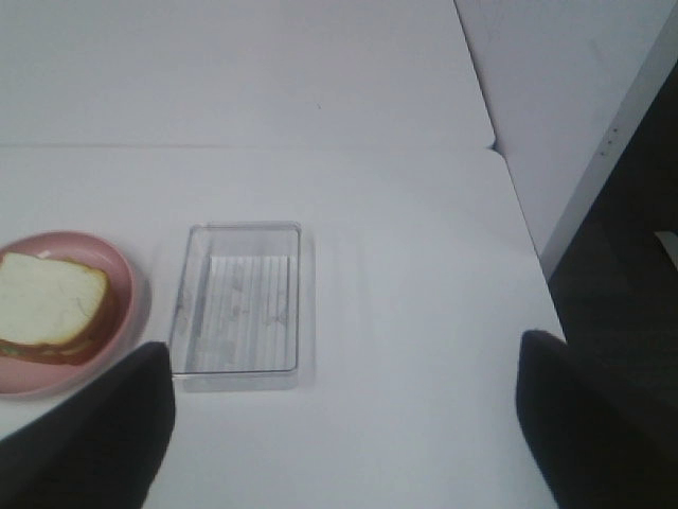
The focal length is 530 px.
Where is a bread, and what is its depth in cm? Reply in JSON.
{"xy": [57, 304], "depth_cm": 55.3}
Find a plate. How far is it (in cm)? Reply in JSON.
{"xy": [22, 376], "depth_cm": 55.4}
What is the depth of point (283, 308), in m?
0.616
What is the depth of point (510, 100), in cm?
75.6
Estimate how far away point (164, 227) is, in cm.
68.8
